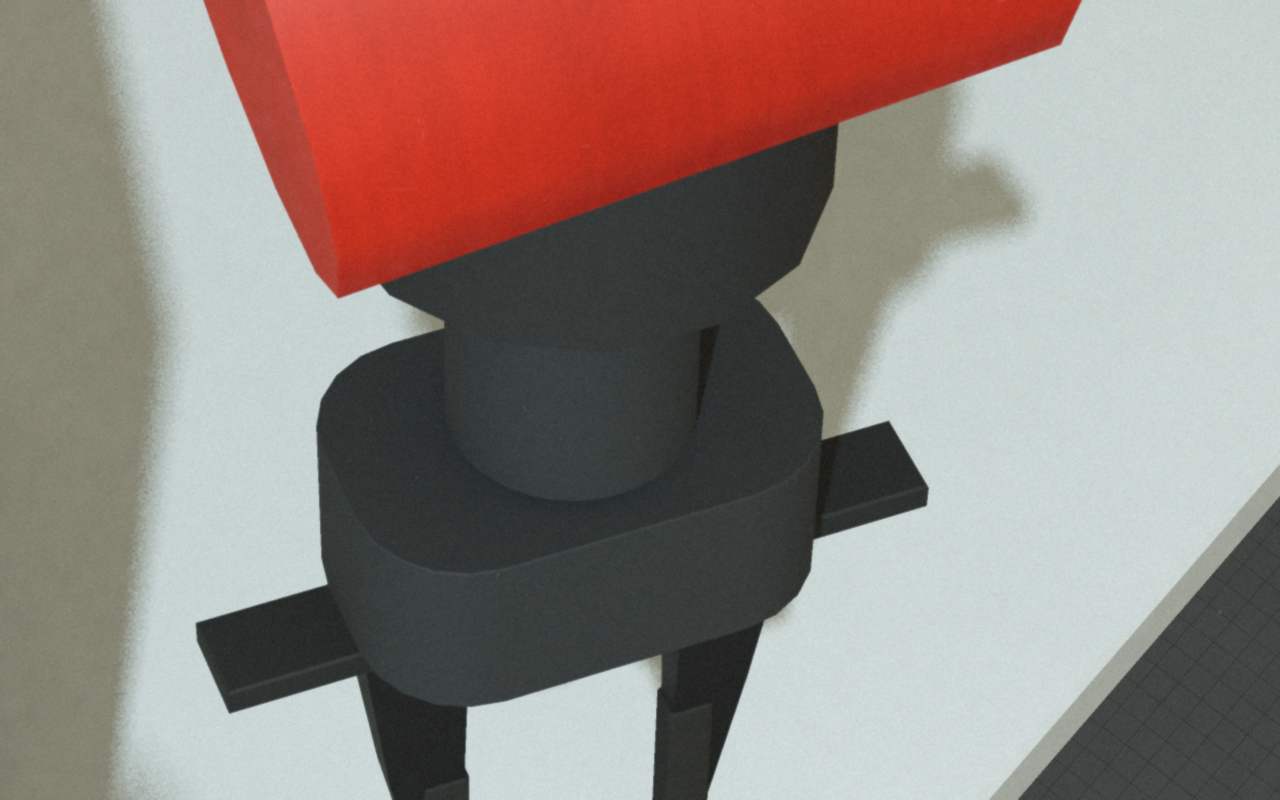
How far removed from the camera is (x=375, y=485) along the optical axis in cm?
77.8

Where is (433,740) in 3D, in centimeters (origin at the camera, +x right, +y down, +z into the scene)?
(-3.7, 6.1, 83.3)

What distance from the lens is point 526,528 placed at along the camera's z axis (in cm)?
77.3

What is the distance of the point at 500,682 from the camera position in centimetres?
78.8

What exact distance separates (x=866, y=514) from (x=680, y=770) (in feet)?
0.24

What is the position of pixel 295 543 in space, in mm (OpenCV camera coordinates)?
(-78, 32, 1050)

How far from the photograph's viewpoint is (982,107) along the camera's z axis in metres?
1.09

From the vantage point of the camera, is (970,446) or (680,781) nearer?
(680,781)

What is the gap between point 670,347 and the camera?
756 mm

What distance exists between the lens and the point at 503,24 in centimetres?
64.5

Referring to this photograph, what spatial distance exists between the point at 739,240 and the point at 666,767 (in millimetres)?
182

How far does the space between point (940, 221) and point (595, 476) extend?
32.6 centimetres

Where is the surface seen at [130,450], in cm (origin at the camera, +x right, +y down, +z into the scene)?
(-11.6, 1.1, 106.1)

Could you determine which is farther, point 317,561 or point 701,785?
point 317,561

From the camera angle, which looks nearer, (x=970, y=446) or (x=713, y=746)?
(x=713, y=746)

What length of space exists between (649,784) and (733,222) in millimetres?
336

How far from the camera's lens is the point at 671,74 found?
66.0 centimetres

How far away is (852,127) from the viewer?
1.09m

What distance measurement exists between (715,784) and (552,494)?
26.3 cm

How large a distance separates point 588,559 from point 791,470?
3.8cm

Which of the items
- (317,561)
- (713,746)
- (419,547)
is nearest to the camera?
(419,547)

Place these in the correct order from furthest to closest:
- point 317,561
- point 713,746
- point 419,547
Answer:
point 317,561, point 713,746, point 419,547

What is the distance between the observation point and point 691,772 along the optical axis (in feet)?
2.86
